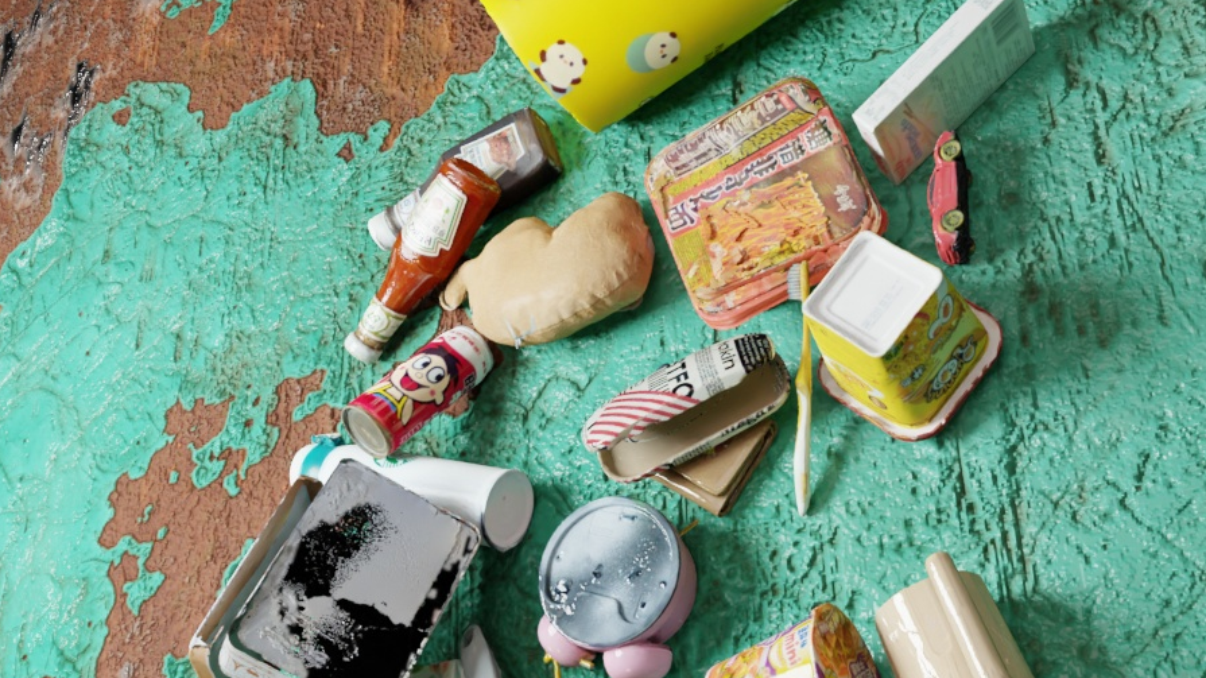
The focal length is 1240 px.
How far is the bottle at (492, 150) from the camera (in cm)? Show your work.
Opposite edges: (371, 237), (551, 133)
Actual size across the line of sight: about 19.7 cm
Size in pixels = sqrt((551 - 371)^2 + (237 - 133)^2) = 208 px
Depth = focal length * actual size / size in pixels = 1240 * 19.7 / 208 = 117.4 cm
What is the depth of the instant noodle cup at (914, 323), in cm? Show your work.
Opposite edges: (820, 282), (965, 396)
Actual size across the line of sight: about 13.3 cm
Size in pixels = sqrt((965 - 820)^2 + (396 - 282)^2) = 184 px
Depth = focal length * actual size / size in pixels = 1240 * 13.3 / 184 = 89.6 cm
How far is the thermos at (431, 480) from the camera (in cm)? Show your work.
Opposite edges: (301, 448), (530, 522)
Actual size across the line of sight: about 20.5 cm
Size in pixels = sqrt((530 - 301)^2 + (522 - 448)^2) = 241 px
Depth = focal length * actual size / size in pixels = 1240 * 20.5 / 241 = 105.5 cm
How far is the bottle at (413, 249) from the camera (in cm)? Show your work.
Opposite edges: (478, 167), (359, 359)
Actual size across the line of sight: about 20.6 cm
Size in pixels = sqrt((478 - 359)^2 + (359 - 167)^2) = 226 px
Depth = focal length * actual size / size in pixels = 1240 * 20.6 / 226 = 113.0 cm
